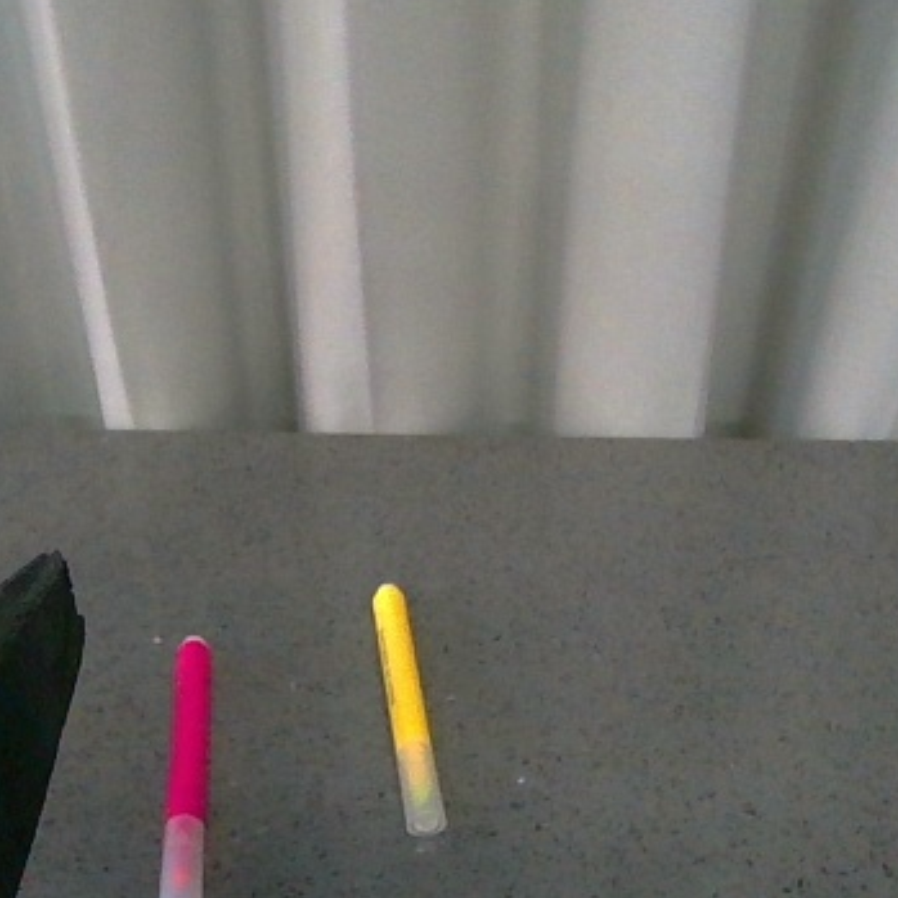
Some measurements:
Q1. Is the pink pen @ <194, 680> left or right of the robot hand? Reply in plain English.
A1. Relative to my fingers, the pink pen @ <194, 680> is on my left.

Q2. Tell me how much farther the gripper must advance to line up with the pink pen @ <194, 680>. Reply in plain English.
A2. To be level with the pink pen @ <194, 680>, the gripper must still advance 0.249 m.

